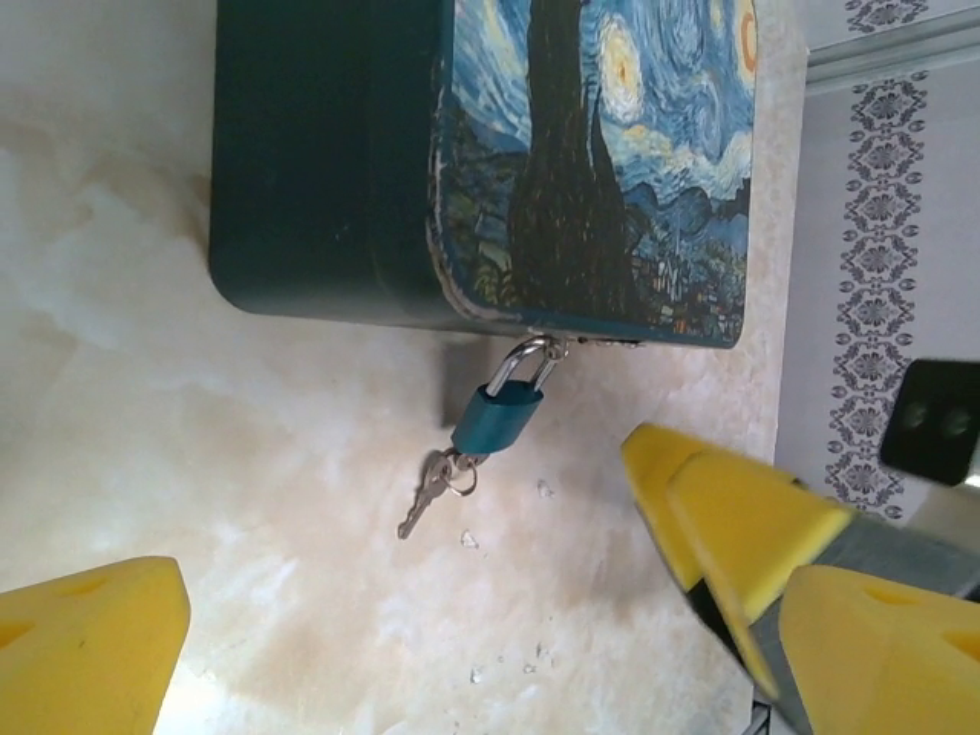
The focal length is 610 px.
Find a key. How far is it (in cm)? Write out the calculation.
Location: (437, 478)
Edges: (410, 535), (448, 456)
Size in pixels = sqrt((448 - 410)^2 + (535 - 456)^2) = 88 px
Real size: about 2.9 cm
Depth = focal length * real size / size in pixels = 610 * 2.9 / 88 = 20.1 cm
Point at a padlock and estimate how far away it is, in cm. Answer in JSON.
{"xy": [501, 406], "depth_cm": 18.7}
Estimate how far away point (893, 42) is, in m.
0.659
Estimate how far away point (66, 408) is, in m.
0.119
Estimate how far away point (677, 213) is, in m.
0.169
